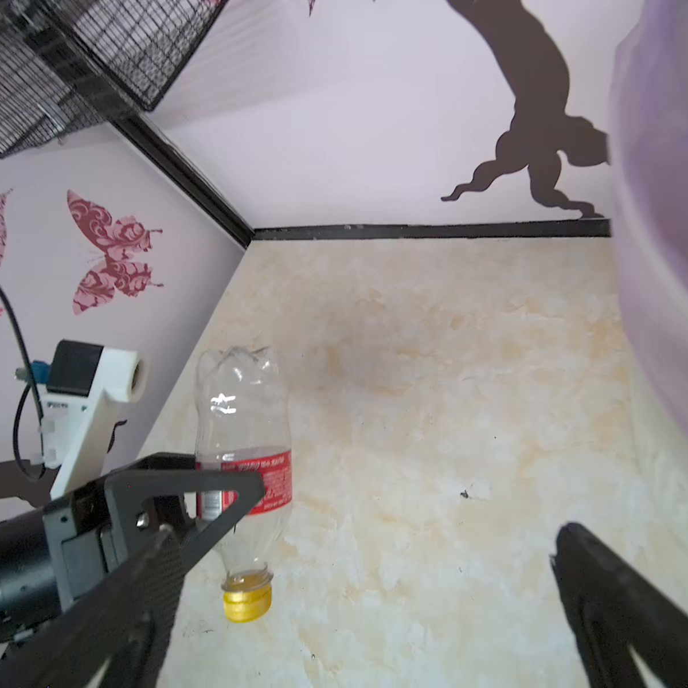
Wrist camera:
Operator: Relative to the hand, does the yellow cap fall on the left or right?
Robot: left
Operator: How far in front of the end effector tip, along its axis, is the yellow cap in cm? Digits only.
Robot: 6.1
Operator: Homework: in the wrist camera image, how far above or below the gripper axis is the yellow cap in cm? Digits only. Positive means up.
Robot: -12.2
